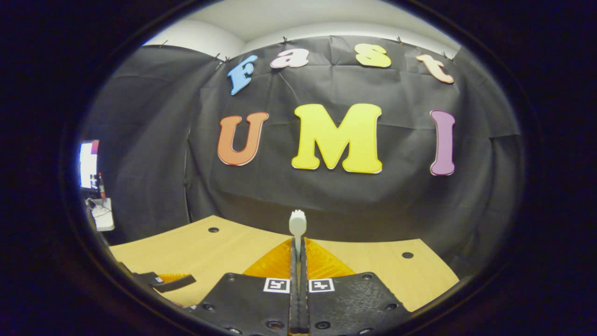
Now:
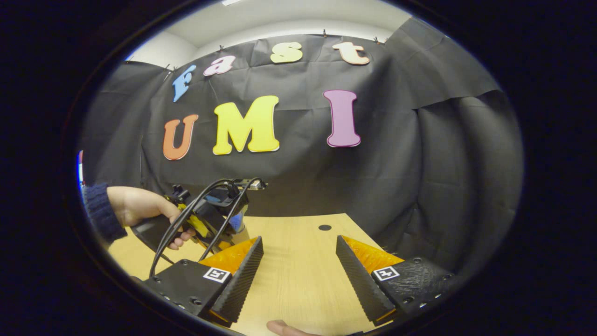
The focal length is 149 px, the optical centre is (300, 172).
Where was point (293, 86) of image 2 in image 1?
[390, 97]
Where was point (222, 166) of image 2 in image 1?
[303, 183]
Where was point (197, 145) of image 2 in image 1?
[268, 152]
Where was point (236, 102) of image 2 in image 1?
[326, 105]
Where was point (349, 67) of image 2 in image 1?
[439, 84]
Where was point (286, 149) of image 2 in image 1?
[388, 172]
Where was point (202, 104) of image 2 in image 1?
[273, 102]
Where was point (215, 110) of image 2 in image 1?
[296, 111]
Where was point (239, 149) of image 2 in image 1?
[331, 166]
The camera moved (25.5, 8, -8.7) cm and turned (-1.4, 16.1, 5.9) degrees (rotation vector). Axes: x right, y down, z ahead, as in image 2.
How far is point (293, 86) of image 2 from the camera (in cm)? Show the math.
Match in image 1: (390, 97)
Lens distortion: too large to triangulate
Depth ≈ 65.7 cm
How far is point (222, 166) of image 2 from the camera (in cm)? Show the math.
Match in image 1: (303, 183)
Lens distortion: too large to triangulate
Depth ≈ 69.9 cm
